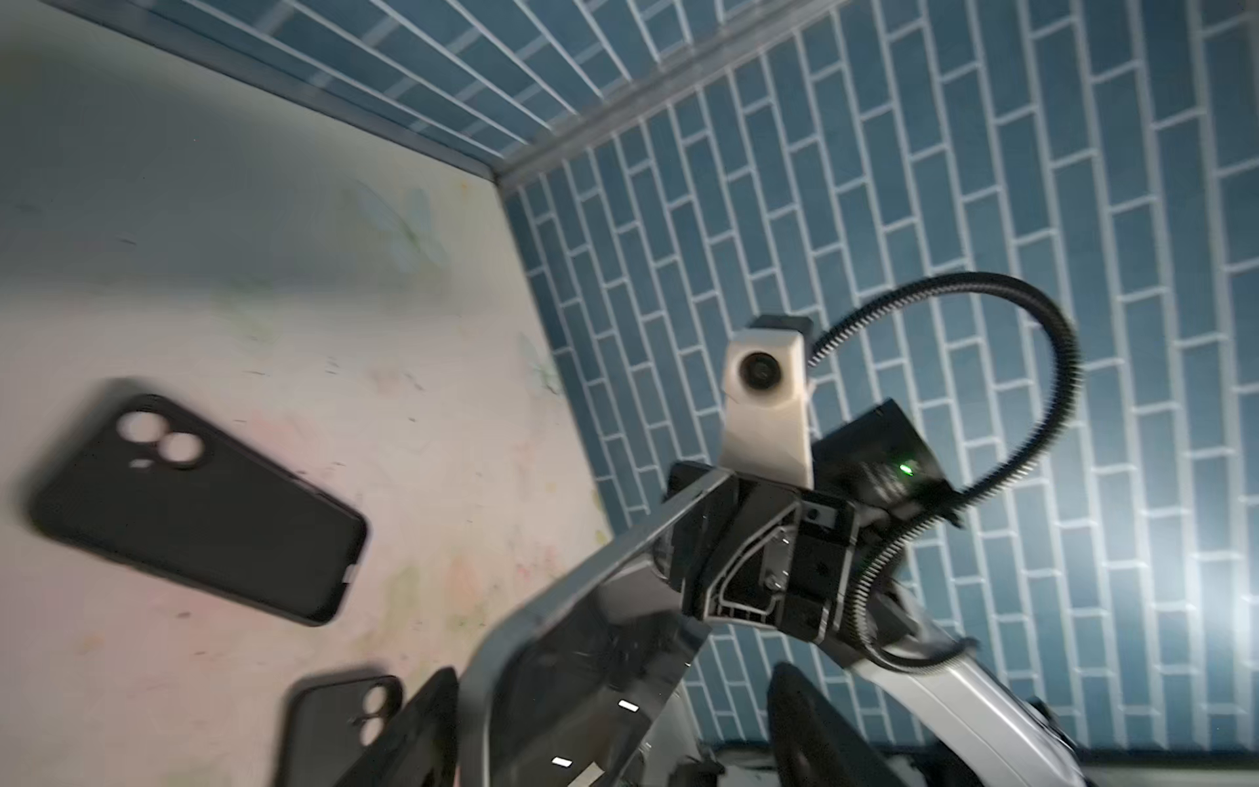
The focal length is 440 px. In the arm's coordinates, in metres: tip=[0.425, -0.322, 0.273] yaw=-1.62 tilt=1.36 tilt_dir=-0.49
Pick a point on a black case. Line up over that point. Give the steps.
Black case: at (220, 523)
Where the gripper would land: (64, 734)
Error right in the picture ≈ 0.012 m
Error up in the picture ≈ 0.094 m
Picture right, in the arm's axes = (cos(yaw), sin(yaw)) = (cos(-1.62), sin(-1.62)) = (-0.049, -0.999)
Picture up, in the arm's axes = (-sin(yaw), cos(yaw)) = (0.999, -0.049)
Move = error right × picture right + error up × picture up = 0.012 × (-0.049, -0.999) + 0.094 × (0.999, -0.049) = (0.093, -0.017) m
New position = tip + move = (0.425, -0.322) + (0.093, -0.017) = (0.518, -0.339) m
Distance to move = √(0.093² + (-0.017)²) = 0.095 m
Lined up before the move (within 0.02 m)? 0.095 ≥ 0.02, so no
